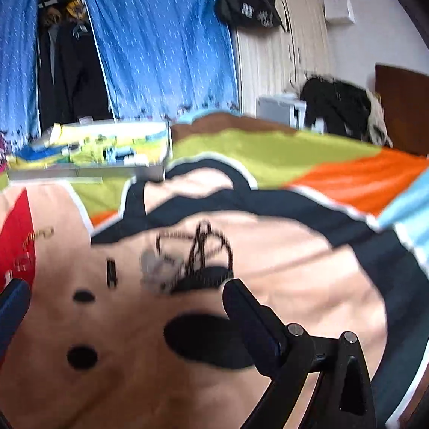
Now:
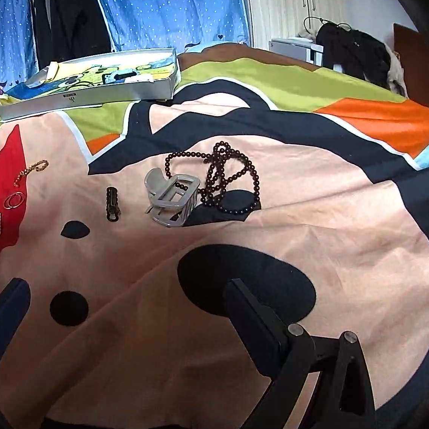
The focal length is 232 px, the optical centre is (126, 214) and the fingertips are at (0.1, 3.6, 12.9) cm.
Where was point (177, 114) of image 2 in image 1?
[168, 195]
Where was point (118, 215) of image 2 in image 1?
[117, 284]
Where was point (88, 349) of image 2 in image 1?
[98, 389]
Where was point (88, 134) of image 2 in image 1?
[89, 207]
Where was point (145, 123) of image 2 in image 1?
[140, 201]
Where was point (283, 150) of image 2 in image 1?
[255, 227]
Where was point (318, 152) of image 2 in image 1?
[287, 225]
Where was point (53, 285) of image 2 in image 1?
[65, 340]
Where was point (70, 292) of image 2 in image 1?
[79, 345]
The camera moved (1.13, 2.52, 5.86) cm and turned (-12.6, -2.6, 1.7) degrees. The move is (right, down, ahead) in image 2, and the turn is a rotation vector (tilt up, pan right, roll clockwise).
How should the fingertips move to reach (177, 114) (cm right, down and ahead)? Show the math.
Match in image 1: (168, 195)
Lens distortion: too large to triangulate
Estimated depth: about 29.2 cm
Right of the camera: about 7.0 cm
Down from the camera: about -13.7 cm
From the fingertips = (right, down, depth) - fingertips = (7.0, -13.7, 29.2) - (0.1, 3.6, 12.9) = (6.9, -17.3, 16.3) cm
Between the fingers? no
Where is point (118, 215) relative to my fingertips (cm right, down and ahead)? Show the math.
Match in image 1: (117, 284)
Lens distortion: too large to triangulate
Estimated depth: about 25.2 cm
Right of the camera = (x - centre x) * depth / focal length = (118 - 126) * 25.2 / 232 = -0.9 cm
Down from the camera = (y - centre y) * depth / focal length = (215 - 214) * 25.2 / 232 = 0.1 cm
From the fingertips = (right, down, depth) - fingertips = (-0.9, 0.1, 25.2) - (0.1, 3.6, 12.9) = (-1.0, -3.5, 12.3) cm
Between the fingers? no
